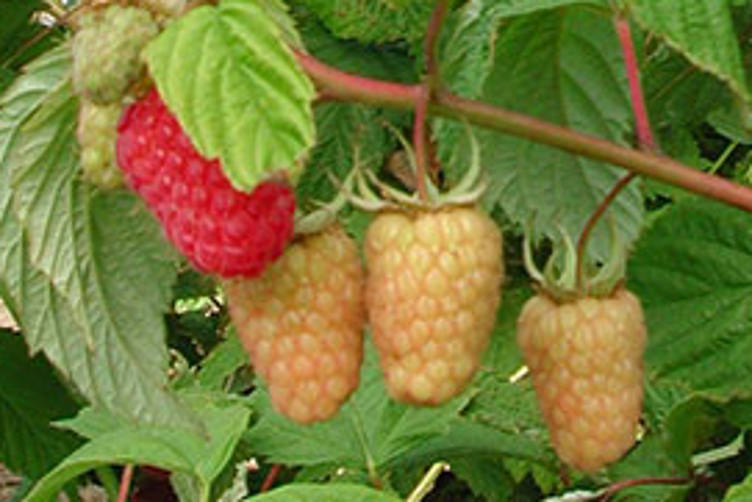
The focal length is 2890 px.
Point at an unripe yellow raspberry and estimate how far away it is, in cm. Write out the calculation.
Location: (431, 298)
Edges: (425, 403), (439, 206)
Size in pixels = √((439 - 425)² + (403 - 206)²) = 197 px
Physical size ≈ 2.8 cm
Distance from the camera = focal length · physical size / size in pixels = 2890 · 2.8 / 197 = 41.1 cm
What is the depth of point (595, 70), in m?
0.472
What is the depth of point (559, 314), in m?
0.435
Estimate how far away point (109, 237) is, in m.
0.445
